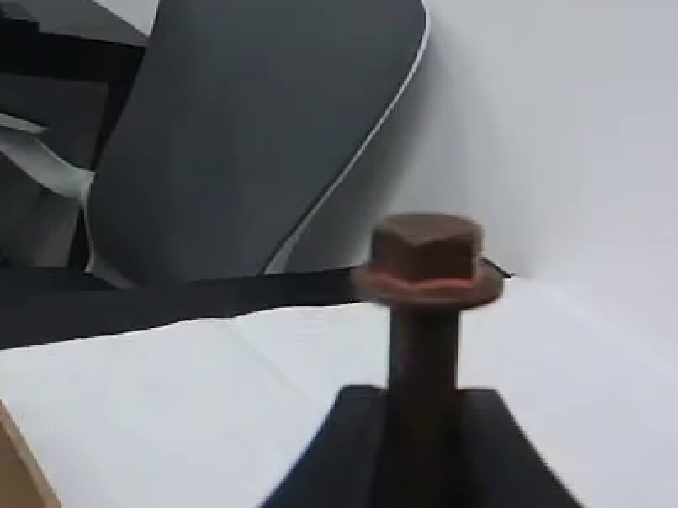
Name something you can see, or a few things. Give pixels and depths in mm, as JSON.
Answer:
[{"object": "copper bolt", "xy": [424, 301], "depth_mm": 103}]

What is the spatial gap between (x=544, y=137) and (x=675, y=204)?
16.0cm

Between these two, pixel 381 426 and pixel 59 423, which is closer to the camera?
pixel 381 426

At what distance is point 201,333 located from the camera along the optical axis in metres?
0.603

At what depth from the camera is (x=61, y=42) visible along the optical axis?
1276 mm

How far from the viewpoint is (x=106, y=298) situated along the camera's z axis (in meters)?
0.618

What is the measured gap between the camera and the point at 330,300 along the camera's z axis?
0.718 m

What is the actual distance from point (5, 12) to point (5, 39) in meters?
0.039

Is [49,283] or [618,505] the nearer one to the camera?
[618,505]

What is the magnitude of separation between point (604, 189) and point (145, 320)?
47.8 centimetres

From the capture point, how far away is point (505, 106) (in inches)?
35.44

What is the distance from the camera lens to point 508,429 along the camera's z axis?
0.101 m

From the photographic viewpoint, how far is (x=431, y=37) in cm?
96.0

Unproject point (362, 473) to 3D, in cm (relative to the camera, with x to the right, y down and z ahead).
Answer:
(0.3, 2.4, 9.3)

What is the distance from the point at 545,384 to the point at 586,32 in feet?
1.203

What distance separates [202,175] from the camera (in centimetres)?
107.7

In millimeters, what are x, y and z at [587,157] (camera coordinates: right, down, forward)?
(256, -100, 835)

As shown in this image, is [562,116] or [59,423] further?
[562,116]
